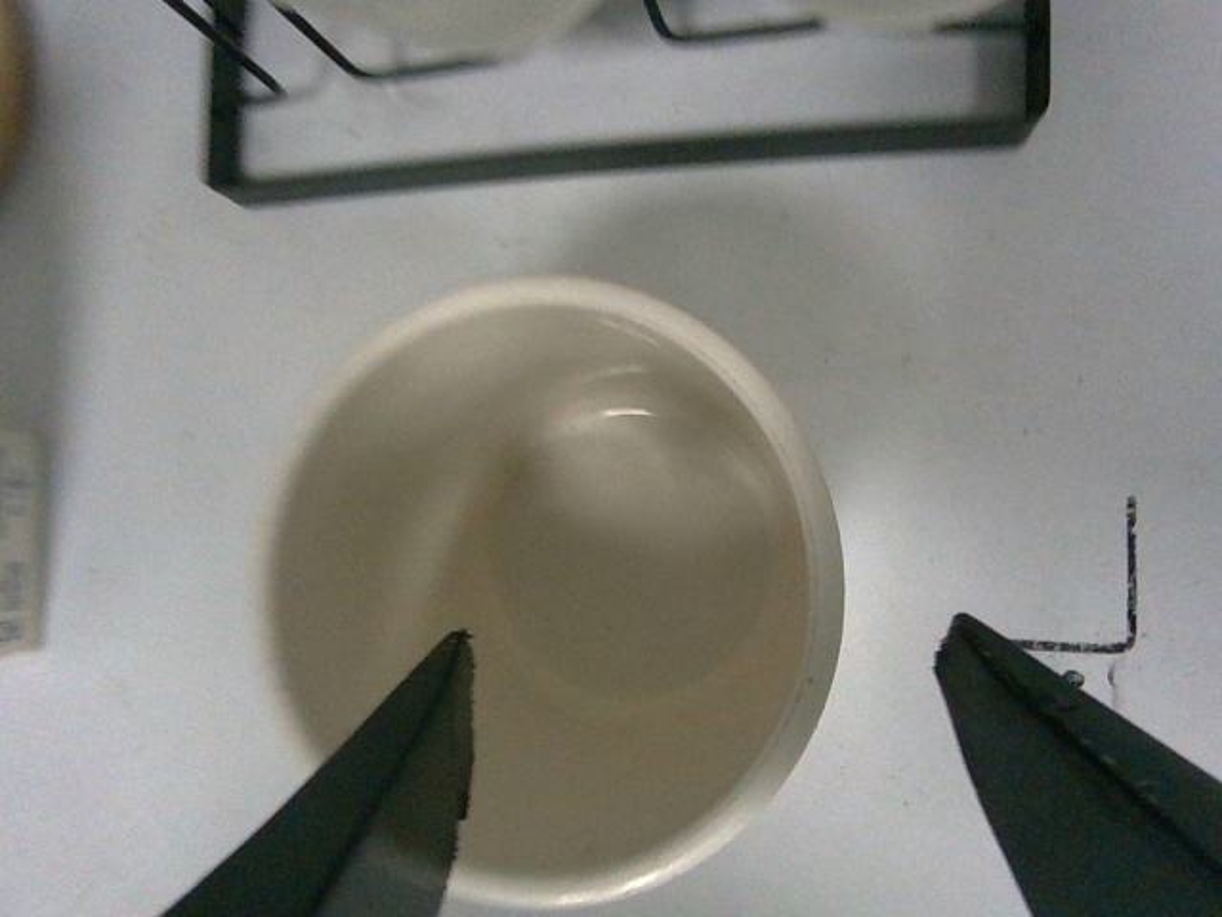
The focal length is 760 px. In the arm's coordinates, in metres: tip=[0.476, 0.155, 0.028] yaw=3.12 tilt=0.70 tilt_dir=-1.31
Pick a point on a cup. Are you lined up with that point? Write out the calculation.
Cup: at (571, 575)
Going straight down, the gripper lands at: (727, 611)
Gap right in the image ≈ -0.040 m
Gap up in the image ≈ 0.008 m
Image right, in the arm's axes = (cos(yaw), sin(yaw)) = (cos(3.12), sin(3.12)) = (-1.000, 0.022)
Image up, in the arm's axes = (-sin(yaw), cos(yaw)) = (-0.022, -1.000)
Move = gap right × image right + gap up × image up = -0.040 × (-1.000, 0.022) + 0.008 × (-0.022, -1.000) = (0.040, -0.009) m
Target = tip + move = (0.476, 0.155) + (0.040, -0.009) = (0.516, 0.146) m
Distance to move = √(0.040² + (-0.009)²) = 0.041 m
Lined up (within 0.02 m)? 0.041 ≥ 0.02, so no
